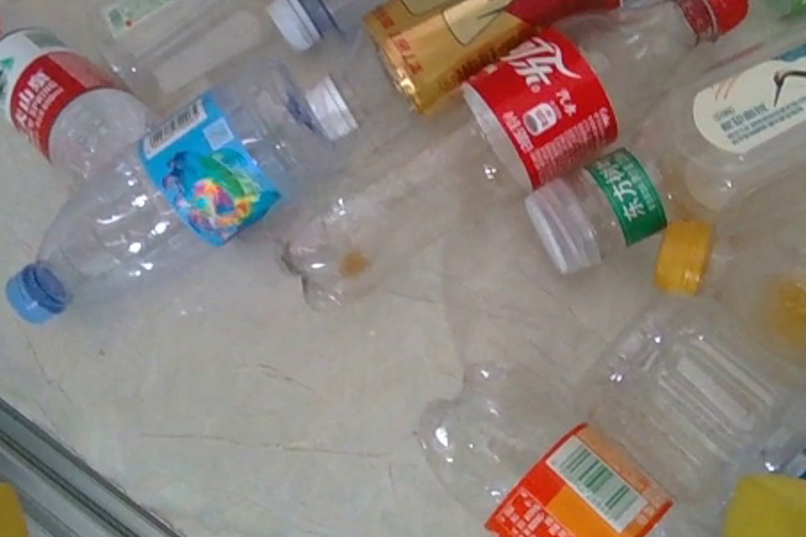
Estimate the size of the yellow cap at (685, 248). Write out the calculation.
True span ~ 2.9 cm
Edge pixels: (676, 291), (692, 222)
Span in the image = sqrt((692 - 676)**2 + (291 - 222)**2) = 71 px
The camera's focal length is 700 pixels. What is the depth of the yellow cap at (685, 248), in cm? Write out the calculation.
Distance = focal length * true span / span in the image = 700 * 2.9 / 71 = 28.6 cm
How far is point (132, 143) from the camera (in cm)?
36.4
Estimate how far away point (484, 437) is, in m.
0.305
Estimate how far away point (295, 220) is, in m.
0.391
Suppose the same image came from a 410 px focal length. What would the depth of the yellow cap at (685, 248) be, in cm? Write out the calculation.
Distance = focal length * true span / span in the image = 410 * 2.9 / 71 = 16.7 cm
